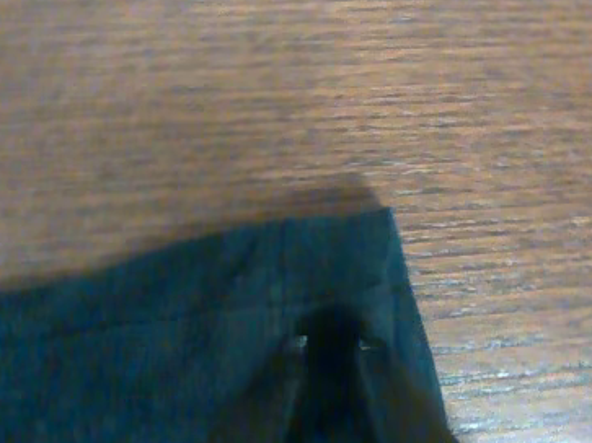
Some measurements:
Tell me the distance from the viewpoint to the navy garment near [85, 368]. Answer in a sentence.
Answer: The estimated depth of the navy garment near [85, 368] from the camera is 100 mm.
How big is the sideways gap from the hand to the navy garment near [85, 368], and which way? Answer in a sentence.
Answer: The lateral offset of the navy garment near [85, 368] from the gripper fingertips is 46 mm left.
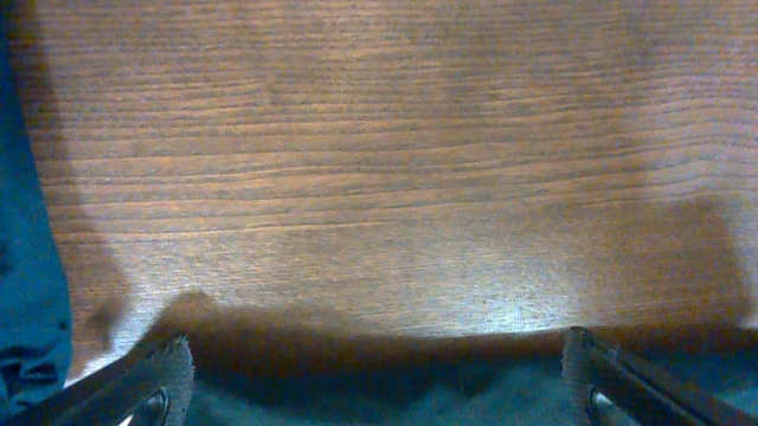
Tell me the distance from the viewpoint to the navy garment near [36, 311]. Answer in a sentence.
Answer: The estimated depth of the navy garment near [36, 311] from the camera is 147 mm.
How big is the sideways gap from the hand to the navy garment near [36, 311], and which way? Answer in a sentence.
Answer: The lateral offset of the navy garment near [36, 311] from the gripper fingertips is 132 mm left.
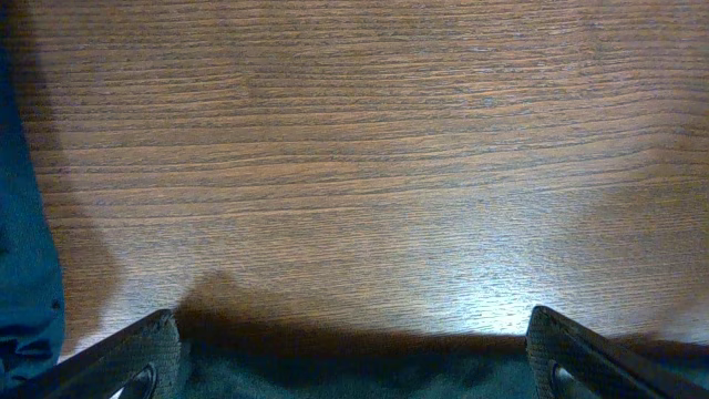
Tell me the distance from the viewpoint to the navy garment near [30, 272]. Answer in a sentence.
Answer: The estimated depth of the navy garment near [30, 272] from the camera is 146 mm.
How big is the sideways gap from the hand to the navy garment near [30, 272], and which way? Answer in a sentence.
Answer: The lateral offset of the navy garment near [30, 272] from the gripper fingertips is 133 mm left.
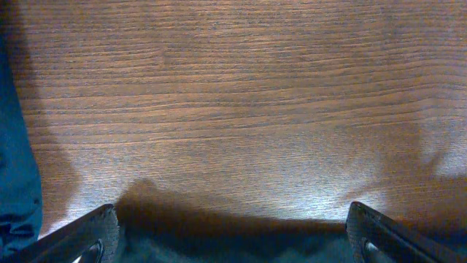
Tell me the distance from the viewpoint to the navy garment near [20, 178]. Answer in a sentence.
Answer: The estimated depth of the navy garment near [20, 178] from the camera is 146 mm.
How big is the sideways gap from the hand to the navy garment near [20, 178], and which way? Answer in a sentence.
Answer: The lateral offset of the navy garment near [20, 178] from the gripper fingertips is 133 mm left.
